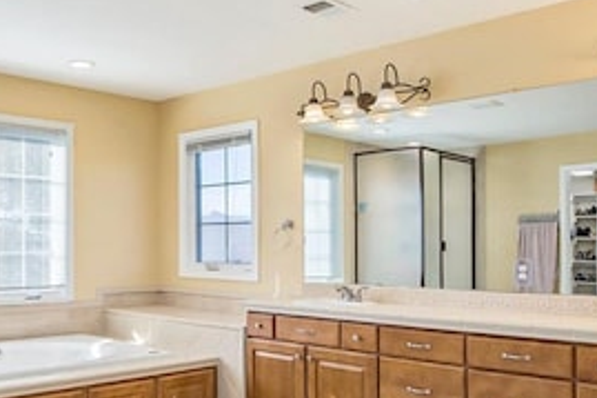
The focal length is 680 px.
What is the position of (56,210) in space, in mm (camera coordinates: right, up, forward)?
(-1829, -80, 4928)

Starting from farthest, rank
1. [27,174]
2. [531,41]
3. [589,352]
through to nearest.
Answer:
[27,174] → [531,41] → [589,352]

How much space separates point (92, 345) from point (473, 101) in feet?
9.38

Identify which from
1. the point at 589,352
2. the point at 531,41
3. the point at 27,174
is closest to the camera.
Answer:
the point at 589,352

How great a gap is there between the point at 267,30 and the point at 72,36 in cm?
112

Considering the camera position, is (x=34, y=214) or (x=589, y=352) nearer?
(x=589, y=352)

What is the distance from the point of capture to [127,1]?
3370mm

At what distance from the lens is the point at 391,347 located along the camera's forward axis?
12.3 ft

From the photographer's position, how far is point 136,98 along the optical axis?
554cm

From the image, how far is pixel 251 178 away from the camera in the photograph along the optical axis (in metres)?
5.01

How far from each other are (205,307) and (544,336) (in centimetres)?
265

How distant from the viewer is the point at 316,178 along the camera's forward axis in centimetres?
469

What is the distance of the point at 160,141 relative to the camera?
5690mm

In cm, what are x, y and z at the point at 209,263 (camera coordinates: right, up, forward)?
(-70, -50, 525)

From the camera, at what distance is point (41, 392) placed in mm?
3428

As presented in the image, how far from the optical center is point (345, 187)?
15.1 feet

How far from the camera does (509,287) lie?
395 centimetres

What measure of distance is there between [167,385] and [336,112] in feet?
6.66

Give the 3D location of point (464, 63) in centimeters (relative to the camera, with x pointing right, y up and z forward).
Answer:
(87, 73, 406)

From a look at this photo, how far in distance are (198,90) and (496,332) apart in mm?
2977

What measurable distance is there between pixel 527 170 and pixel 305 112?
54.9 inches

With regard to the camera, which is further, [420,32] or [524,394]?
[420,32]
